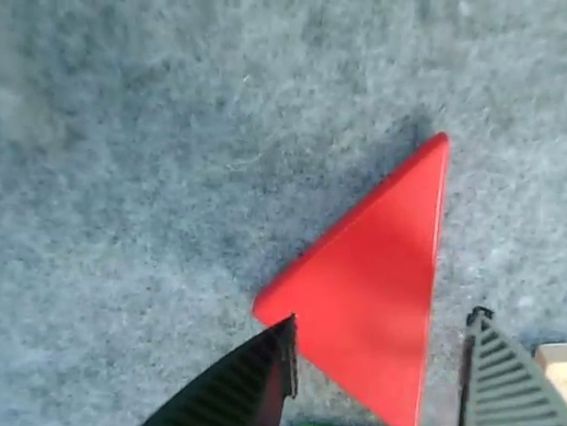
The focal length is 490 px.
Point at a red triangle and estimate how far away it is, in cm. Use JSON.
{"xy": [358, 290], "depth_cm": 12.9}
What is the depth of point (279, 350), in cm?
11.2
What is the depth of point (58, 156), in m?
0.124
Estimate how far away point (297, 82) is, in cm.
11.4
